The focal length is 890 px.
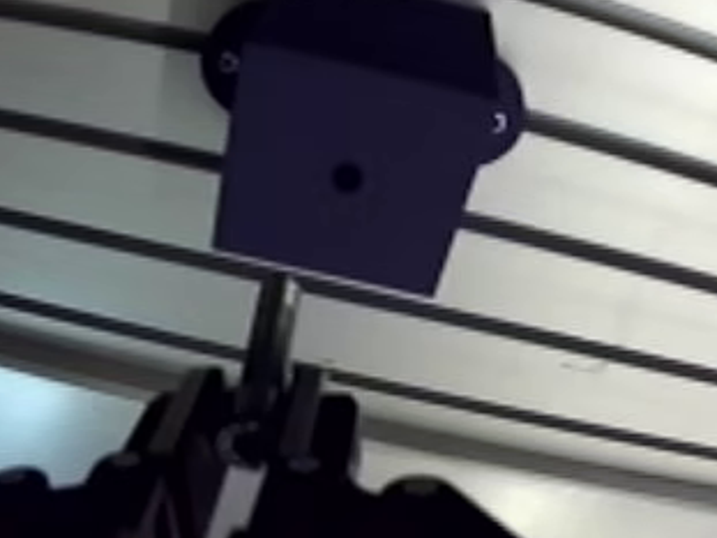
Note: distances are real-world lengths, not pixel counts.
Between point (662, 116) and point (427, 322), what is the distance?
136mm

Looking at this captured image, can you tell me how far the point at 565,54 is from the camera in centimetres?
30.6

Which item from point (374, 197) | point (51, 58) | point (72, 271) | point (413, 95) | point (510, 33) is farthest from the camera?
point (72, 271)

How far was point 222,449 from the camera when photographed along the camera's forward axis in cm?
16.3

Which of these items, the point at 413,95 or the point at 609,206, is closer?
the point at 413,95

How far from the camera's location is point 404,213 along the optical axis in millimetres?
270

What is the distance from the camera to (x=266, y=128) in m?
0.257

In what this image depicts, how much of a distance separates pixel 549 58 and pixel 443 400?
0.593 feet

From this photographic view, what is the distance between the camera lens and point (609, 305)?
0.371 metres

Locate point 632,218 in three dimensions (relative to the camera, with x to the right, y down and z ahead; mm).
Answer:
(110, -21, 343)

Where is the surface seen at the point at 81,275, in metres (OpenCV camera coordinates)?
(-0.126, 0.002, 0.389)

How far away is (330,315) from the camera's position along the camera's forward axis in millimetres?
390

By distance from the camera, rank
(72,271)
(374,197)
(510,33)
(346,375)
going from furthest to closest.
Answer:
1. (346,375)
2. (72,271)
3. (510,33)
4. (374,197)

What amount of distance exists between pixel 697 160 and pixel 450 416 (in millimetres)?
172

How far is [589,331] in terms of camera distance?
0.380 m

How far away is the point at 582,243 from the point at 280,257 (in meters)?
0.140

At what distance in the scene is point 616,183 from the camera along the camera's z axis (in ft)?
1.100

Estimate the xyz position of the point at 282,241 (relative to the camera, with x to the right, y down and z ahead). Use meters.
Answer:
(-0.024, -0.009, 0.280)

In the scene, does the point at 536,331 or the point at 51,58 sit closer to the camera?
the point at 51,58

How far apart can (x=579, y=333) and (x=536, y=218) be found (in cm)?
6.4

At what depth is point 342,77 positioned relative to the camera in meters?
0.245

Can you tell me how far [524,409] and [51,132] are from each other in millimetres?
254

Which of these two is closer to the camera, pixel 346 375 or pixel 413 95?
pixel 413 95
